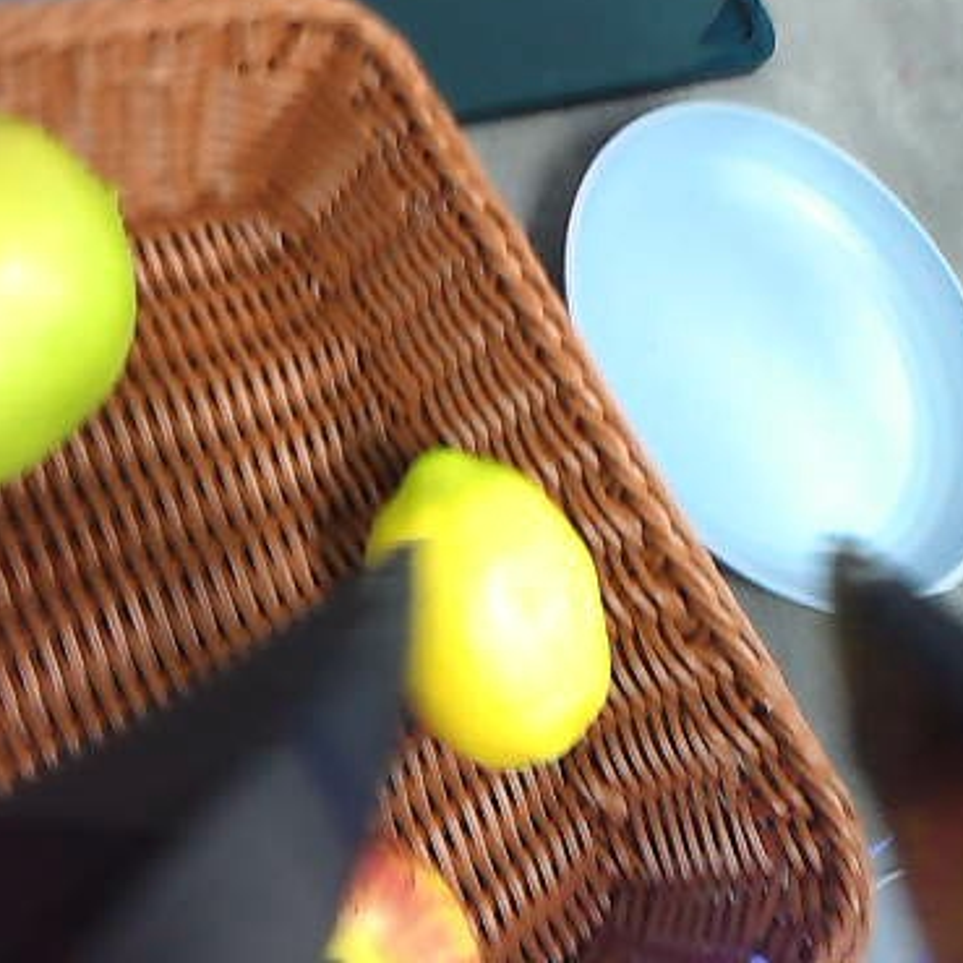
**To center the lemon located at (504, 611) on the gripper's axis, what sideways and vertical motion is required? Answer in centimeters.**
left 2.8 centimeters, down 8.4 centimeters

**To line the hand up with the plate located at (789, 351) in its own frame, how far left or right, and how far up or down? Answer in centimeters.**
right 6.4 centimeters, down 9.5 centimeters

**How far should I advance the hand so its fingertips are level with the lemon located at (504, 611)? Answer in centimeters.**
~12.0 centimeters

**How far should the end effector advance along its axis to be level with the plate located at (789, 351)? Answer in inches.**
~12.5 inches

